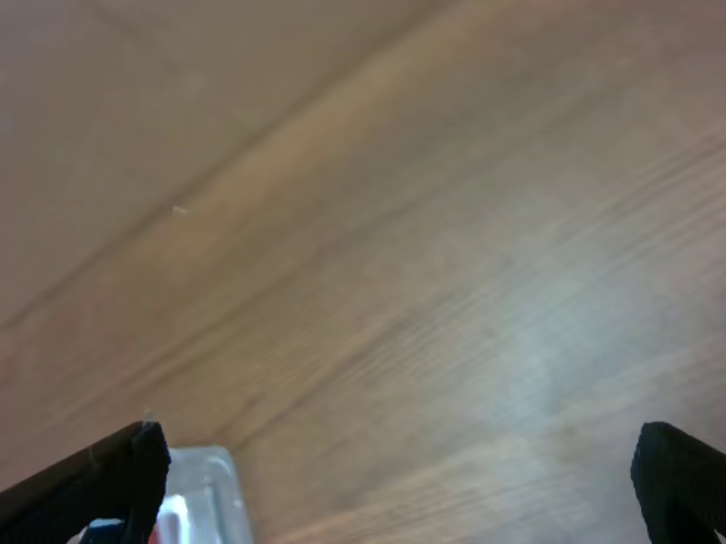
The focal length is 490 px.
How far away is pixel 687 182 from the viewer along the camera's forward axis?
0.34 metres

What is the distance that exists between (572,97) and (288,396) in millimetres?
358

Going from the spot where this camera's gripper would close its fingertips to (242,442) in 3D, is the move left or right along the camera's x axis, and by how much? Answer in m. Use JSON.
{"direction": "left", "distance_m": 0.117}

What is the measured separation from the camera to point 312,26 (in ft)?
1.48

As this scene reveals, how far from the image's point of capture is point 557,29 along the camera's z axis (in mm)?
411

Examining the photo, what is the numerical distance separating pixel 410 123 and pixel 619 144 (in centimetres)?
18.3

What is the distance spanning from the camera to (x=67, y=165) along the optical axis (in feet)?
1.62

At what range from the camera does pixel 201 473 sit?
475mm

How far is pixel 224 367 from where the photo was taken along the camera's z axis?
19.49 inches

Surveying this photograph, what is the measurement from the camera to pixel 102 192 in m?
0.54

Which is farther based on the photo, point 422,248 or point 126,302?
point 126,302

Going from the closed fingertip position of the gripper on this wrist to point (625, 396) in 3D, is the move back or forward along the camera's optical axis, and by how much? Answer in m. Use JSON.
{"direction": "forward", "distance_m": 0.235}

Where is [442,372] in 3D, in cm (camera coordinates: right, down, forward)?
(6.5, 8.1, 39.3)

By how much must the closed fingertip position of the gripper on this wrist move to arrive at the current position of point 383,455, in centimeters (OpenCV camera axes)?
(1.2, 11.6, 30.6)

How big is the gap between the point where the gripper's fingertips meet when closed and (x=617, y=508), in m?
0.30

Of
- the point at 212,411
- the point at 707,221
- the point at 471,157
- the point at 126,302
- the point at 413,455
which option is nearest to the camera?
the point at 707,221

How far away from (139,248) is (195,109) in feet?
0.63

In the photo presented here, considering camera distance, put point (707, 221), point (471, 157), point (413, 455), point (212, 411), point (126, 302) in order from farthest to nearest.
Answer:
point (126, 302)
point (212, 411)
point (471, 157)
point (413, 455)
point (707, 221)

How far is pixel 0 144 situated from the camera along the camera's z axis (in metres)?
0.45

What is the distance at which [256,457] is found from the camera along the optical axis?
1.494 ft

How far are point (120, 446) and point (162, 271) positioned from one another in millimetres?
514

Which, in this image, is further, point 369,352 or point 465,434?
point 369,352

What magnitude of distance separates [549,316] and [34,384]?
61.0 cm

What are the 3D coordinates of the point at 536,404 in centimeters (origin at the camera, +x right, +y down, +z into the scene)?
(12.9, 9.8, 35.6)

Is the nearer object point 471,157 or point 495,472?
point 495,472

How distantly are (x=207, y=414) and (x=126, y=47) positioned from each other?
0.34 metres

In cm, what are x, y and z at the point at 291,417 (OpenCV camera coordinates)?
(-6.4, 13.2, 44.8)
